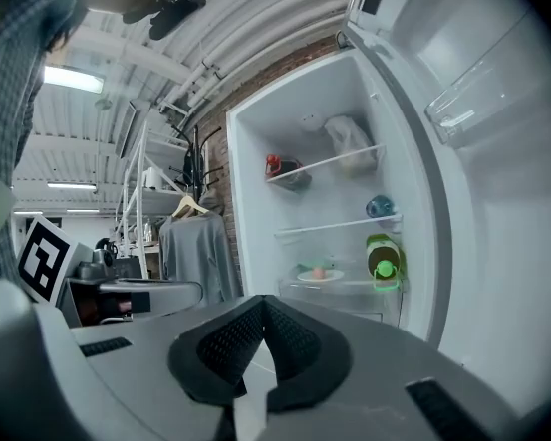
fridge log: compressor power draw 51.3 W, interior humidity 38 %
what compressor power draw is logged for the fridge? 51.3 W
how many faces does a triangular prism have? Five
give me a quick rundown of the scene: A wrist or gripper camera looks past dark gripper jaws into an open white fridge with a few items on its shelves, including a plastic bag and bottles. To the left there's a grey garment on a hanger, a white rack and a black-and-white marker. The room has a brick wall and a white ceiling with pipes and strip lights.
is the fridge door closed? No, it's standing open.
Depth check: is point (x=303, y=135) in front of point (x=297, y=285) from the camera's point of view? No
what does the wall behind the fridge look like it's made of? Brick
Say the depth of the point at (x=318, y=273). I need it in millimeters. 458 mm
